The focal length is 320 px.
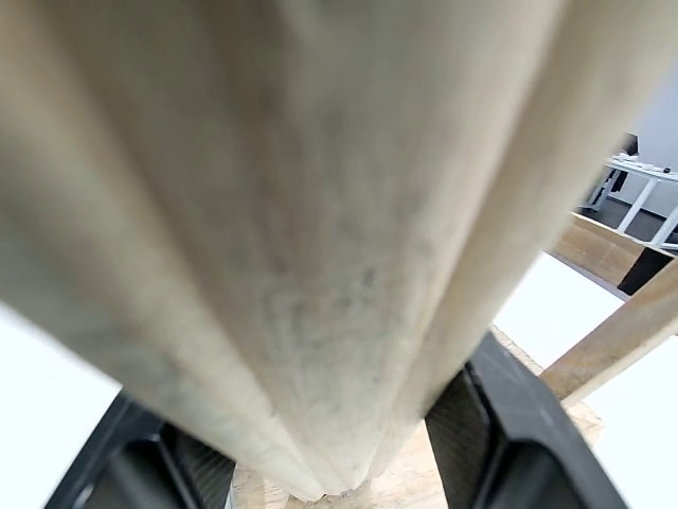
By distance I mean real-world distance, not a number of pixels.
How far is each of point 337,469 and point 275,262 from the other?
65 millimetres

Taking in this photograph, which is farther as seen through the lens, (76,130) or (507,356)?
(507,356)

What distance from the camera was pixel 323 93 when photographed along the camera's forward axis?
0.033 m

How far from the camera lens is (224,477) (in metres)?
0.070

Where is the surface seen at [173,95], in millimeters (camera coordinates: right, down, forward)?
(-17, -18, 33)

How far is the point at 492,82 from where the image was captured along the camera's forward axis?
34 mm

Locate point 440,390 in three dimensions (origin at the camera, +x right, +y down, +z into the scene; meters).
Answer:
(0.022, 0.025, 0.068)

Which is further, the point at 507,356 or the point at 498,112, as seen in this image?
the point at 507,356

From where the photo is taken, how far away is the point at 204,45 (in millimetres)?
31

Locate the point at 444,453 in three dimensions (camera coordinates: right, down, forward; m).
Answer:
(0.023, 0.039, 0.070)

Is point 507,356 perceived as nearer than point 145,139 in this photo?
No

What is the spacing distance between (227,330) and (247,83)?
32mm

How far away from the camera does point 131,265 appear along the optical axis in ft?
0.129

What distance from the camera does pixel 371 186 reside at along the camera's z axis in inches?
1.46

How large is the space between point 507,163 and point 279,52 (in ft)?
0.098

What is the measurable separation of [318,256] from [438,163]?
1.8 cm

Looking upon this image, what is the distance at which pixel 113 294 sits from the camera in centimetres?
4.0

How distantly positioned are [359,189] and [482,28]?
19 millimetres

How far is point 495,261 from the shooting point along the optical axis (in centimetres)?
4.9

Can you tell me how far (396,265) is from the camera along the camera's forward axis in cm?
4.4
